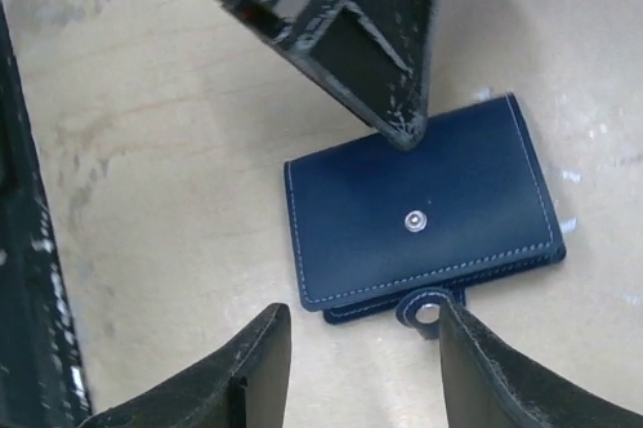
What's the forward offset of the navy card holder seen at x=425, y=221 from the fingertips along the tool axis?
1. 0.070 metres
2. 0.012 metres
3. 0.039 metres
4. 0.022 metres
1
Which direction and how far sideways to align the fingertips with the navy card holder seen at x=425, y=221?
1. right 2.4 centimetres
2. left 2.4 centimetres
1
